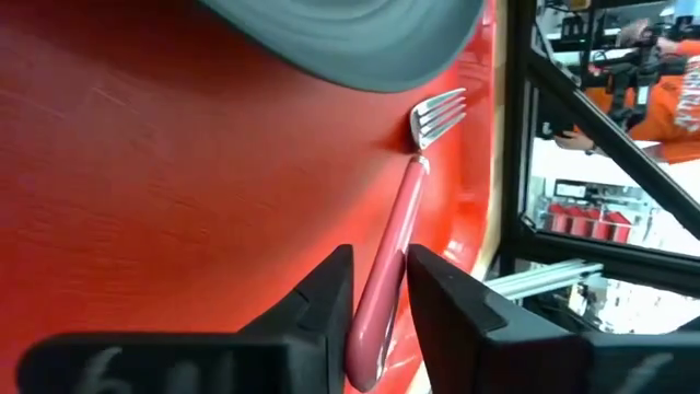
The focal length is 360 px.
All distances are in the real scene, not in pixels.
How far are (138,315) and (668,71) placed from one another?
1.619 metres

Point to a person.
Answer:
[665, 107]

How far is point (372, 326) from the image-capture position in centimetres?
8.5

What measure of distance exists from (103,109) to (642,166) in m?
0.426

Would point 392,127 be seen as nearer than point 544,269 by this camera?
Yes

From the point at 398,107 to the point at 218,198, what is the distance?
0.366 feet

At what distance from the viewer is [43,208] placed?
69mm

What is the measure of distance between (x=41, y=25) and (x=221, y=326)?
3.39 inches

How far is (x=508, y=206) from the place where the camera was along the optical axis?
43.7 centimetres

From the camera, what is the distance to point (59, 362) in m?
0.035

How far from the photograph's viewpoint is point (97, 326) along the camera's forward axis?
80 millimetres

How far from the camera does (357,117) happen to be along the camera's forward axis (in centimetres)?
15.3

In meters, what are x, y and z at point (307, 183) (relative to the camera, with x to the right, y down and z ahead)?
(-0.017, -0.006, 0.133)

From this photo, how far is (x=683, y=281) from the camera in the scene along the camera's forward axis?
1.190ft

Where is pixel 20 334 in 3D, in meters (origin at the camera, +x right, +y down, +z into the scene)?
(-0.065, 0.026, 0.069)

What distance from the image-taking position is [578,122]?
1.148 feet

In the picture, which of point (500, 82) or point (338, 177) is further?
point (500, 82)
